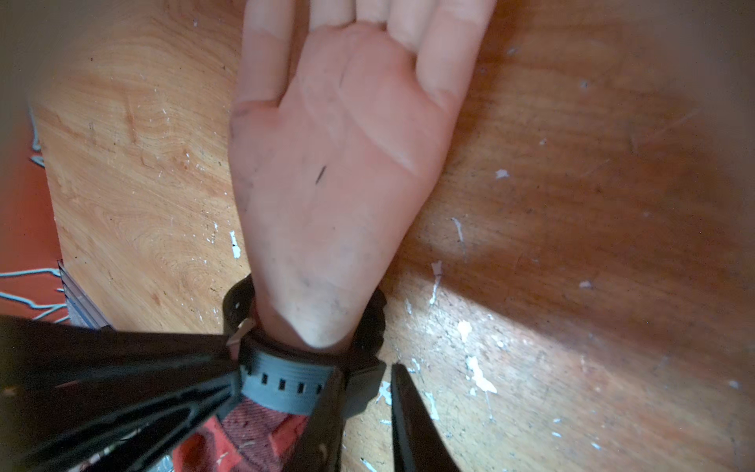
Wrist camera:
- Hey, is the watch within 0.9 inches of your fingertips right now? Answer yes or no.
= No
